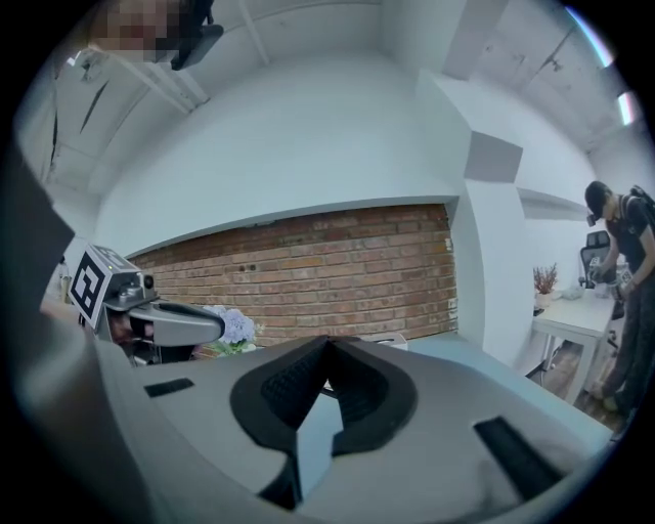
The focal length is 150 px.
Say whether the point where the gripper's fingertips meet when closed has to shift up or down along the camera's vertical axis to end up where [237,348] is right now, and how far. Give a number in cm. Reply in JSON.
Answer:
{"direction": "down", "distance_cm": 22.7}

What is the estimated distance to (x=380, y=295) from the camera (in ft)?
2.336

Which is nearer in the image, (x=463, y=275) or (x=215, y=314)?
(x=215, y=314)

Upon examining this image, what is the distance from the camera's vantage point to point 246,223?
0.716 metres

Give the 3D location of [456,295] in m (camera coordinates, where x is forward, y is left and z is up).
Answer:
(0.667, -0.681, -0.190)

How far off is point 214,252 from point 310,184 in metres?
0.702

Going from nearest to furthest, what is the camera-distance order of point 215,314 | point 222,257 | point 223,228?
point 215,314
point 223,228
point 222,257

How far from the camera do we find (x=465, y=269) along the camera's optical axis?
1.974ft

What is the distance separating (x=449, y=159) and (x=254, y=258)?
1.111 metres

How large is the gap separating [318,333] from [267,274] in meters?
0.397

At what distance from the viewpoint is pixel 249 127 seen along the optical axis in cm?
69.0

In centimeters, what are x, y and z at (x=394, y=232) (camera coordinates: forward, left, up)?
(72.1, -32.8, 13.0)

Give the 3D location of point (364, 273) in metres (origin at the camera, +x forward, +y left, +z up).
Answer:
(0.725, -0.177, -0.069)

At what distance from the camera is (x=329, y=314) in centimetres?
73.1

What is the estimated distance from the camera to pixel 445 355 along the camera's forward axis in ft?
1.565

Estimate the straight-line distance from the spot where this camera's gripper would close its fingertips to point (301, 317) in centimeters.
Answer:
69.3

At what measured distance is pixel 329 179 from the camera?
62.2cm

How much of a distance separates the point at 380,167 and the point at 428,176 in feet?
0.751

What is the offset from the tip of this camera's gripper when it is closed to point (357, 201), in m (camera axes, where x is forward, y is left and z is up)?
(0.508, -0.131, 0.295)

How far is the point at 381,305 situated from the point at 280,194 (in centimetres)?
69.1

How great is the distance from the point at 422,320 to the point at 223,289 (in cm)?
110.0

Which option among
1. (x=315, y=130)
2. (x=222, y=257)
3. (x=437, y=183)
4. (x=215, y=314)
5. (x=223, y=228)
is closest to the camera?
(x=215, y=314)

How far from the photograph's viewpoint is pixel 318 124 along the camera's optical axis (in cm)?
64.6

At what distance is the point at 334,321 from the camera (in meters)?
0.726

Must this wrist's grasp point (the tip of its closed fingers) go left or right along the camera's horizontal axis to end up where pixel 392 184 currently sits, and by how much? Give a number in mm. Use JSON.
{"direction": "right", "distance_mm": 283}

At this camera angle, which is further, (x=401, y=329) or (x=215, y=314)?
(x=401, y=329)
